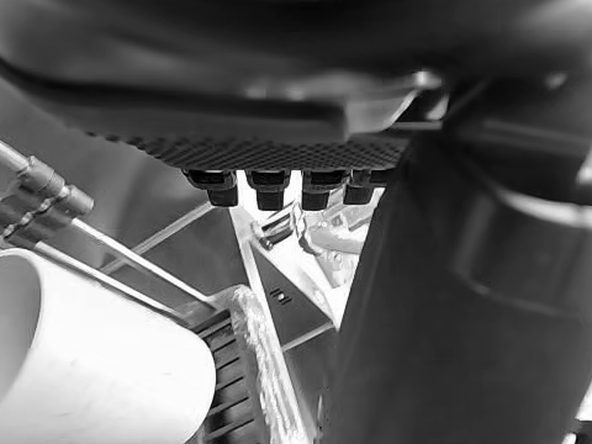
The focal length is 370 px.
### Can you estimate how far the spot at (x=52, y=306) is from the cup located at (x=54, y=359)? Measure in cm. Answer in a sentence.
The vector from the cup located at (x=54, y=359) to the spot at (x=52, y=306) has a length of 1.9 cm.

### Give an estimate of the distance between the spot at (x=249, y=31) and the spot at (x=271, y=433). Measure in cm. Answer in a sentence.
From the spot at (x=249, y=31) to the spot at (x=271, y=433) it is 27.0 cm.

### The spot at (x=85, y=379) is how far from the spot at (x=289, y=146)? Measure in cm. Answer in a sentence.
The vector from the spot at (x=289, y=146) to the spot at (x=85, y=379) has a length of 12.9 cm.

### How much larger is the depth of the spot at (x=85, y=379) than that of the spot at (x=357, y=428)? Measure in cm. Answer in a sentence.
The depth offset of the spot at (x=85, y=379) relative to the spot at (x=357, y=428) is 7.6 cm.

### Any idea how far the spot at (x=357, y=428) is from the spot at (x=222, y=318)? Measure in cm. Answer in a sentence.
Going straight from the spot at (x=357, y=428) to the spot at (x=222, y=318) covers 27.3 cm.

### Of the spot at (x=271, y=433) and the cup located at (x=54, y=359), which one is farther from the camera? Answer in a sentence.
Of the cup located at (x=54, y=359) and the spot at (x=271, y=433), the one with the larger depth is the spot at (x=271, y=433).

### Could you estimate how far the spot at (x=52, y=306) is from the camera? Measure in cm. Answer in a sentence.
The spot at (x=52, y=306) is at a depth of 13.1 cm.

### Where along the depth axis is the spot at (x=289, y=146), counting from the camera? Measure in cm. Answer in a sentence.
Looking through the camera, the spot at (x=289, y=146) is about 6.8 cm away.

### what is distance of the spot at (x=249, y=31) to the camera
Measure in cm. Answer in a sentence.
Measured from the camera, the spot at (x=249, y=31) is 4.4 cm away.

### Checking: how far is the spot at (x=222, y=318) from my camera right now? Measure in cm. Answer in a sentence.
Along the camera's viewing axis, the spot at (x=222, y=318) is 31.6 cm out.

